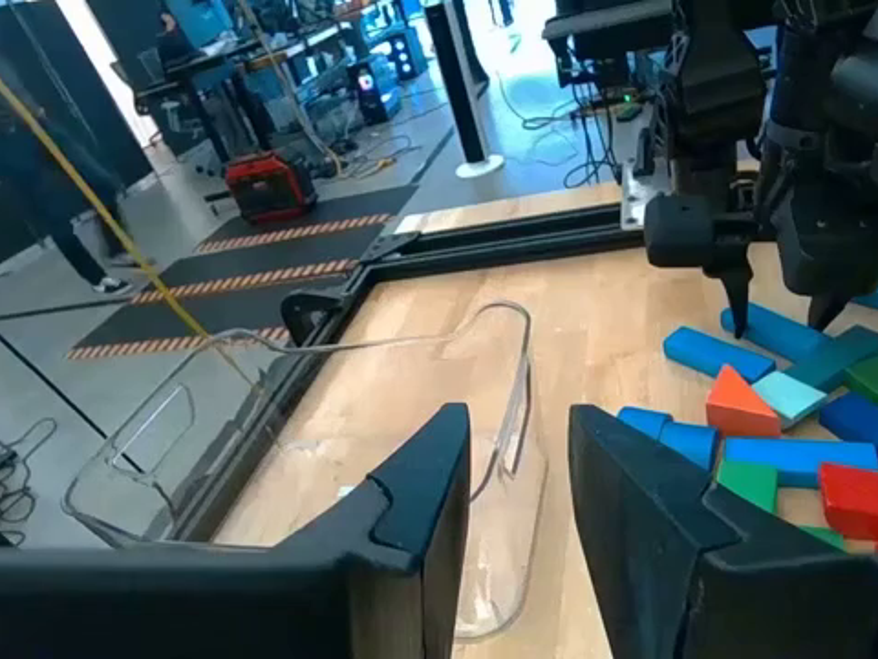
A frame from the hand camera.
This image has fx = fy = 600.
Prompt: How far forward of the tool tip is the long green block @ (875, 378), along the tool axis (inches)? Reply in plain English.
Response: Counting only the direction the gripper points, the long green block @ (875, 378) is ahead of the jaw tips by 8.8 inches.

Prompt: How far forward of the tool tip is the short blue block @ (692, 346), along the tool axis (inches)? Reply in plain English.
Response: Counting only the direction the gripper points, the short blue block @ (692, 346) is ahead of the jaw tips by 11.6 inches.

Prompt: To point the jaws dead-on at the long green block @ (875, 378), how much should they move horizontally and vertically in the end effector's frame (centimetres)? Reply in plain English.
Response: The in-plane displacement from the gripper axis to the long green block @ (875, 378) amounts to 23.2 centimetres right and 8.7 centimetres down.

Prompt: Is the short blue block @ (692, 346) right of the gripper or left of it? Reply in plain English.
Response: Relative to the end effector, the short blue block @ (692, 346) falls on the right.

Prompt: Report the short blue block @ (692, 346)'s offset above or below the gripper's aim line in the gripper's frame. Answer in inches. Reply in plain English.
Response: For the arm to point straight at the short blue block @ (692, 346), its up/down shift in the end effector's frame is 3.7 inches down.

